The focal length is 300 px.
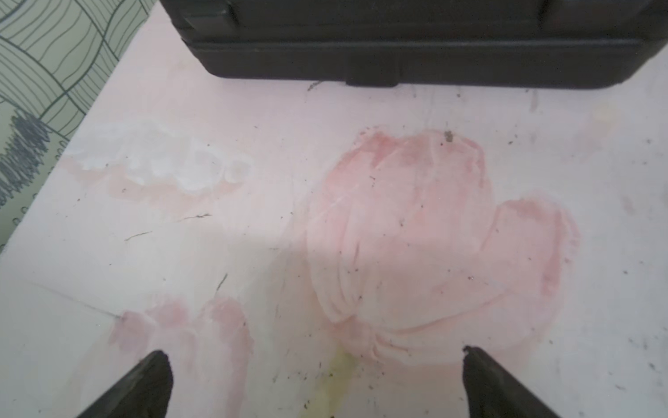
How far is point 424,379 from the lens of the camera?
11.9 cm

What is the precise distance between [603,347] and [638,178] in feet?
0.23

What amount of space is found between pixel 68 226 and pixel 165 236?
0.239 feet

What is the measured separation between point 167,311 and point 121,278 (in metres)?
0.04

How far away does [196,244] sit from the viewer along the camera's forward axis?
157 mm

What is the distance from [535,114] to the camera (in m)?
0.15

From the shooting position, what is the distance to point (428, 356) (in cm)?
12.1

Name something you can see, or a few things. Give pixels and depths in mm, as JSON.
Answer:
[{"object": "painted tulip", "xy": [426, 239], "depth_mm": 138}, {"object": "black case", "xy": [404, 7], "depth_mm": 124}, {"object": "table", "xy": [634, 262], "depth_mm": 121}]

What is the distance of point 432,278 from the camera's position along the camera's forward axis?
0.431 ft

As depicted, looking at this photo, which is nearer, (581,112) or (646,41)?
(646,41)

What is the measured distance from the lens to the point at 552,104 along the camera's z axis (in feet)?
0.49

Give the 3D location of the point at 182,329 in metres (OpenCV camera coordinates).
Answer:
(-0.073, 0.054, 0.141)

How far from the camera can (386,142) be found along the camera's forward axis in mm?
159

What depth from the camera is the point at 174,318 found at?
144mm

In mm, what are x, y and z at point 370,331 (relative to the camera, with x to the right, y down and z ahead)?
(15, 48, 128)

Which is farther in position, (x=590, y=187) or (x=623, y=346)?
(x=590, y=187)

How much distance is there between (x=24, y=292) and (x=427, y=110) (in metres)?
0.25
